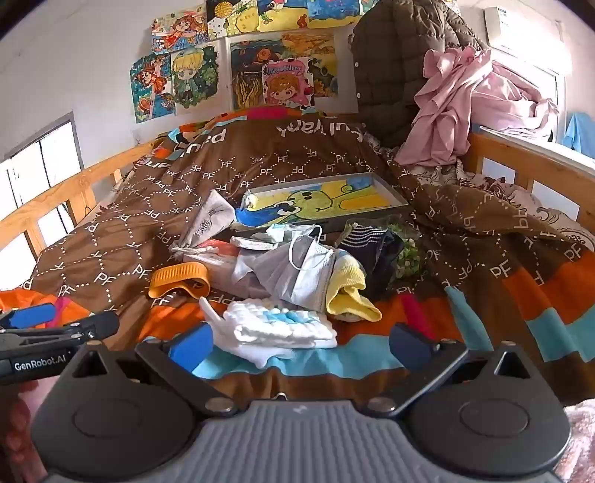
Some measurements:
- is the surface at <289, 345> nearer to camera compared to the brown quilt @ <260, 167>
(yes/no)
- Yes
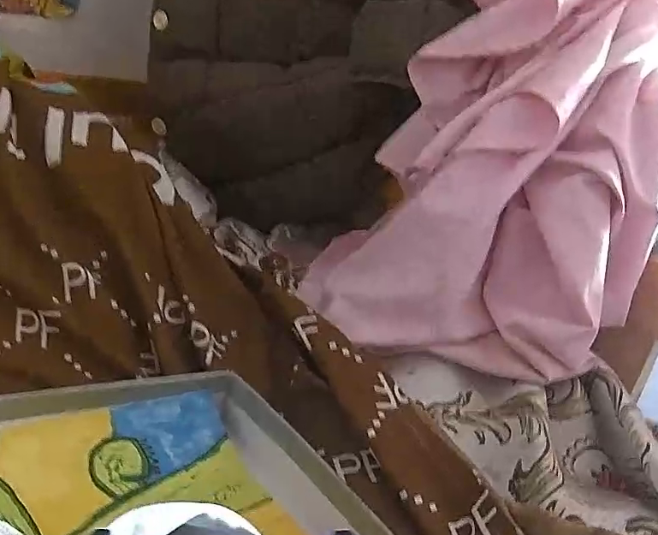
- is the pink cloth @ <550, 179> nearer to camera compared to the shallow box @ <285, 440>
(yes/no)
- No
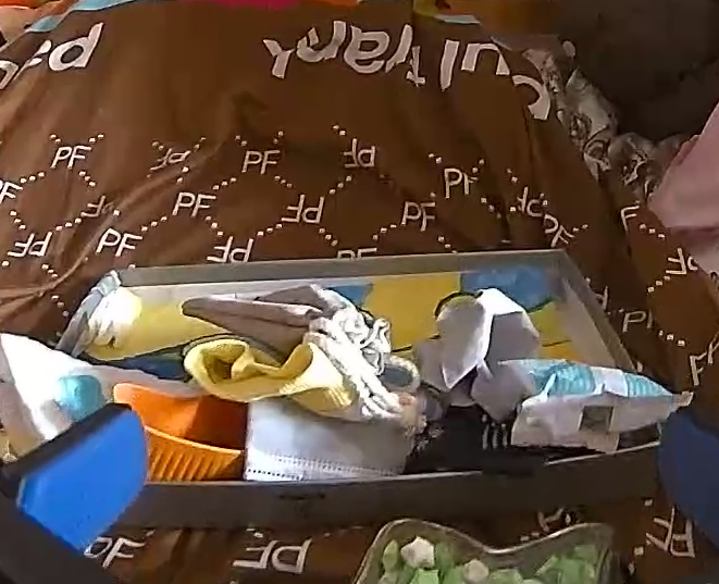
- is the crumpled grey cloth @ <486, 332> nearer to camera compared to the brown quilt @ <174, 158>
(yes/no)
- Yes
